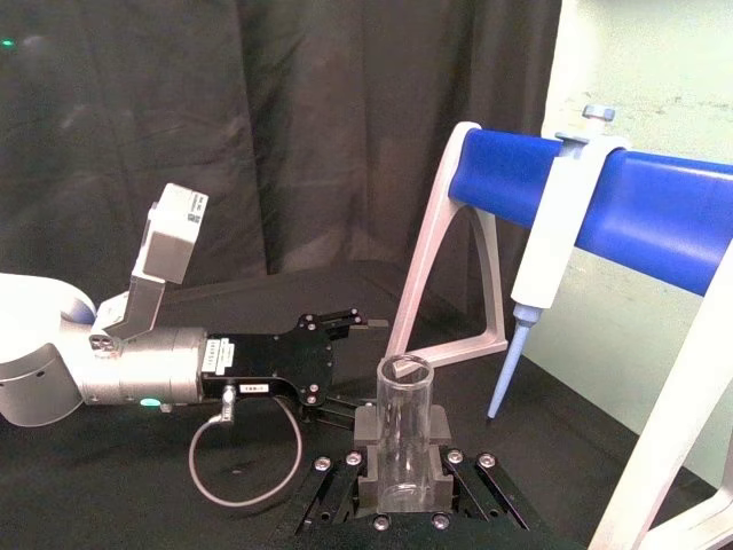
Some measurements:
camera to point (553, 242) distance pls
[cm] about 30.2cm
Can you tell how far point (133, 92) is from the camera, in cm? about 60.4cm
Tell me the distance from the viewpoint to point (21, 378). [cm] about 28.8cm
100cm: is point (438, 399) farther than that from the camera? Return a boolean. false
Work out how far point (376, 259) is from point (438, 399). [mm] about 421mm
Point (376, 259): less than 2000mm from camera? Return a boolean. true
